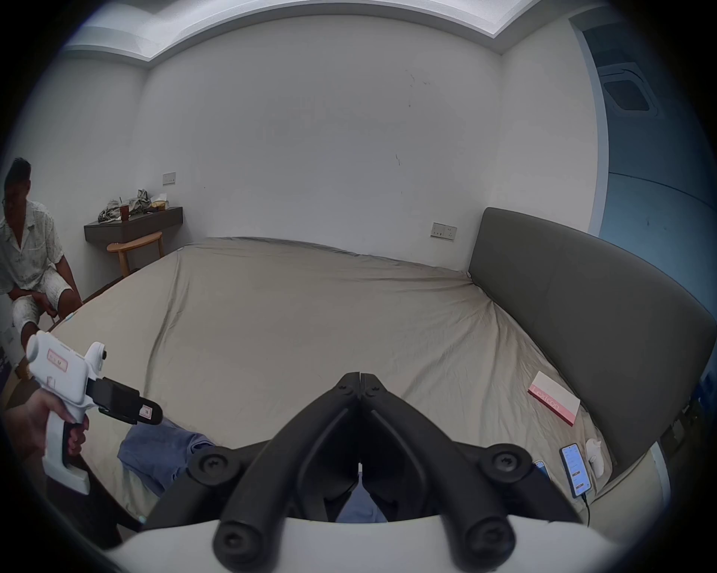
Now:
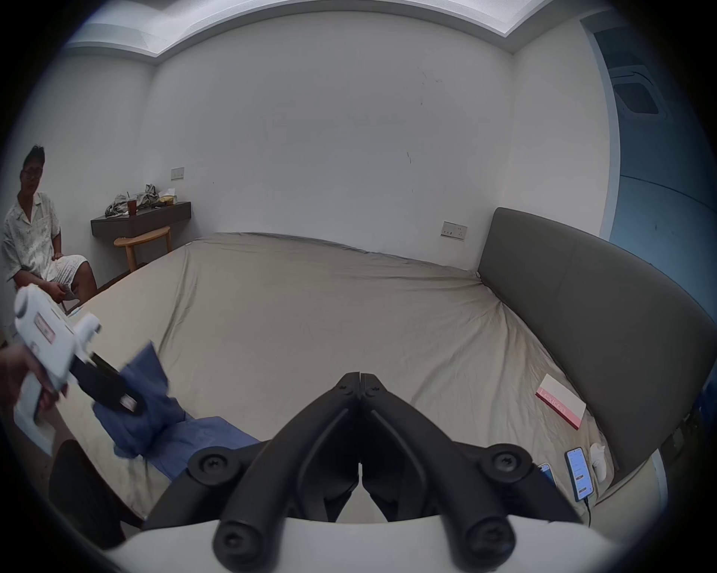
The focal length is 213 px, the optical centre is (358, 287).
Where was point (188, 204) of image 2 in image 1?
[180, 209]
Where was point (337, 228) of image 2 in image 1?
[327, 232]
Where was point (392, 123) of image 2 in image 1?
[380, 126]
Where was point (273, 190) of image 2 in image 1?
[264, 194]
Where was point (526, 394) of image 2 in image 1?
[518, 391]
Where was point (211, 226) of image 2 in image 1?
[202, 231]
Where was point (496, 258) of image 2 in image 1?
[486, 257]
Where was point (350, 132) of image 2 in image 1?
[339, 135]
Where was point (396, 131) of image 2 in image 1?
[385, 134]
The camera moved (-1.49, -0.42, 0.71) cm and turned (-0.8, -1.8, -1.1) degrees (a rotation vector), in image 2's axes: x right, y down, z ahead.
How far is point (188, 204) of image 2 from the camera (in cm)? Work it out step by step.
Match in image 1: (180, 209)
Lens distortion: too large to triangulate
Depth by eye ≈ 128.2 cm
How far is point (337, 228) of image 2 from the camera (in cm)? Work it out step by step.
Match in image 1: (327, 232)
Lens distortion: small
With the camera's turn undone = (327, 232) rotated by (0.8, 1.8, 1.1) degrees = (335, 229)
Shift in x = 335 - 337 = -2 px, too small to triangulate
Depth by eye ≈ 136.6 cm
